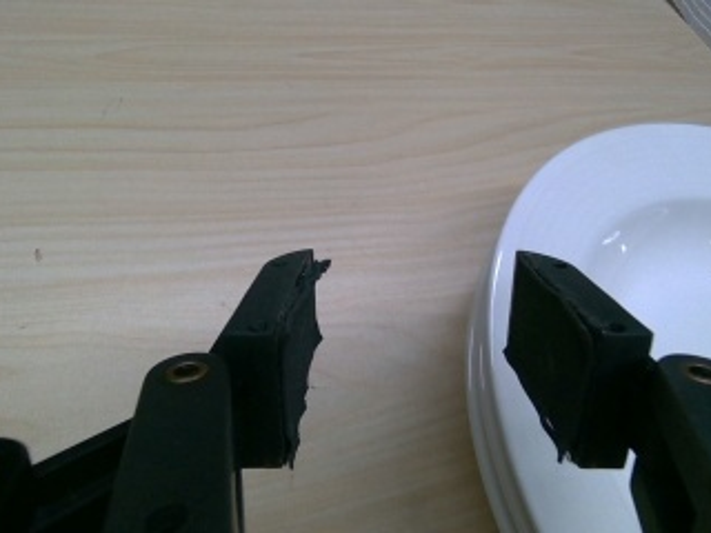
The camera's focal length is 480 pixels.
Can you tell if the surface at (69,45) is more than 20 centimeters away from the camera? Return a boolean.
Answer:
True
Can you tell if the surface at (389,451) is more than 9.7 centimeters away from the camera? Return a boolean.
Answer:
True
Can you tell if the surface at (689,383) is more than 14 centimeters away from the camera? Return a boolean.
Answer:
False
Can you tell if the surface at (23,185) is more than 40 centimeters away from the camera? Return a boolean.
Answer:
False
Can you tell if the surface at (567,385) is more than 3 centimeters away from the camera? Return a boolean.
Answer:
True
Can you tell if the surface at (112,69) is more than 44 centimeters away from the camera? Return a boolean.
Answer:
False
